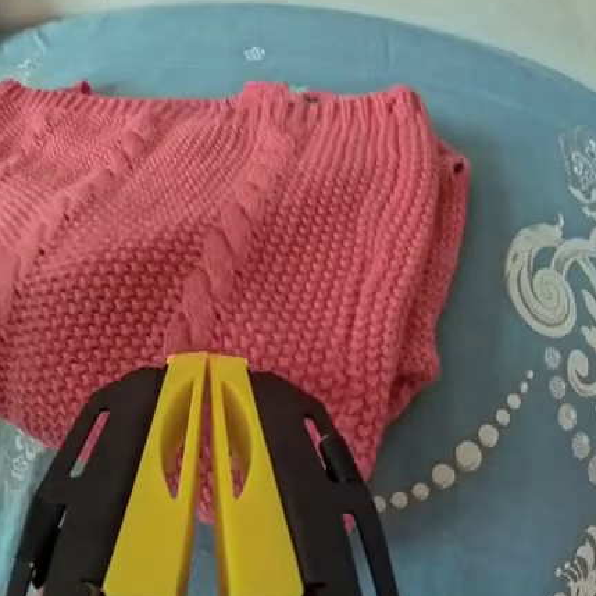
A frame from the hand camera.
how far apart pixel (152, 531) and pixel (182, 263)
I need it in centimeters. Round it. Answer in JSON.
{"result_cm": 20}
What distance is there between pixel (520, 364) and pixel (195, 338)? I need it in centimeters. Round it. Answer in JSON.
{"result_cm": 25}
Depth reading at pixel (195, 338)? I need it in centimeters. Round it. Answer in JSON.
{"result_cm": 23}
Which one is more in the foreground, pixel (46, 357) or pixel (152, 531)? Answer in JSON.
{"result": "pixel (152, 531)"}
